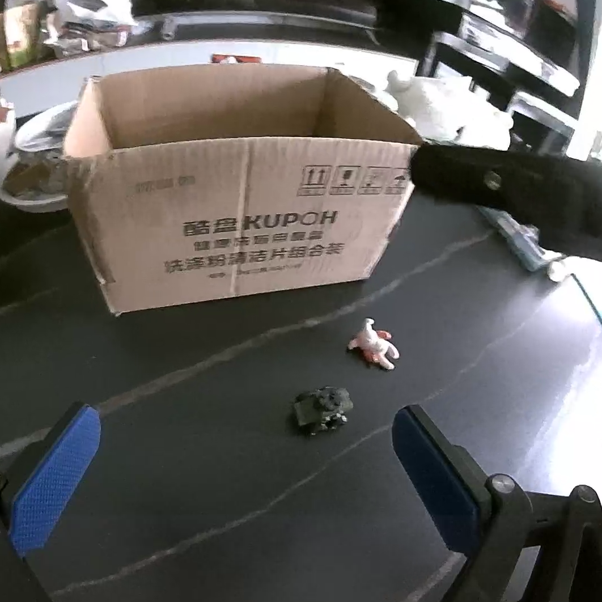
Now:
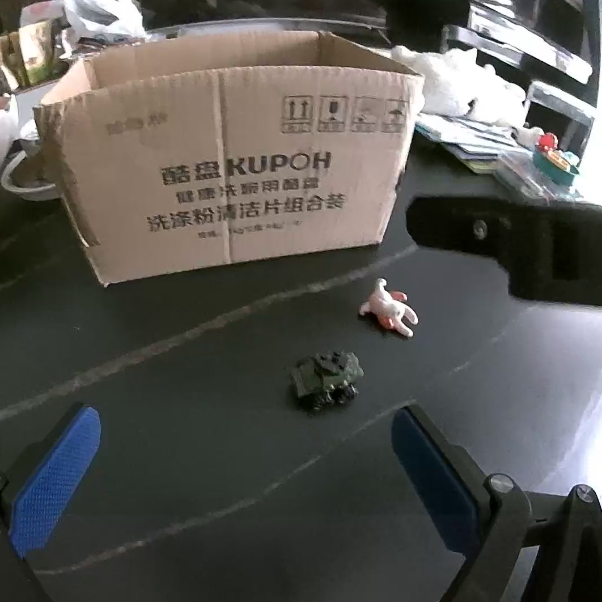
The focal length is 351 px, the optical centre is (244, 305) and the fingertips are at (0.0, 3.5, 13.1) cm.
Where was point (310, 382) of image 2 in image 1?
[309, 414]
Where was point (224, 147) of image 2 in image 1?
[244, 206]
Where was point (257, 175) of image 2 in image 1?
[270, 229]
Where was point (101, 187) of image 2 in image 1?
[124, 236]
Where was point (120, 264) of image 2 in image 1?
[132, 297]
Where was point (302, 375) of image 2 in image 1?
[302, 408]
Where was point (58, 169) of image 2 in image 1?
[83, 217]
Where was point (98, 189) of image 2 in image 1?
[122, 238]
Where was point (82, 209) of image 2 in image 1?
[103, 253]
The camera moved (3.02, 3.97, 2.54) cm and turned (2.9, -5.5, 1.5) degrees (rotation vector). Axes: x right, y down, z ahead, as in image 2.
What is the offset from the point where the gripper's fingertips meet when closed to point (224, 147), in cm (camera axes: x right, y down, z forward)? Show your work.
Match in image 1: (244, 206)
Lens distortion: too large to triangulate
Depth by eye ≈ 18.4 cm
Right of the camera ≈ -1.1 cm
Down from the camera ≈ -8.9 cm
Offset = (right, down, depth) - fingertips = (-1.1, -8.9, 18.4) - (0.0, 3.5, 13.1) = (-1.1, -12.4, 5.3) cm
Between the fingers? no
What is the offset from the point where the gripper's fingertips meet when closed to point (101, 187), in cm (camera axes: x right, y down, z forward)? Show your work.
Match in image 1: (124, 236)
Lens distortion: too large to triangulate
Depth by eye ≈ 18.8 cm
Right of the camera ≈ -8.5 cm
Down from the camera ≈ -7.0 cm
Offset = (right, down, depth) - fingertips = (-8.5, -7.0, 18.8) - (0.0, 3.5, 13.1) = (-8.5, -10.5, 5.7) cm
Between the fingers? no
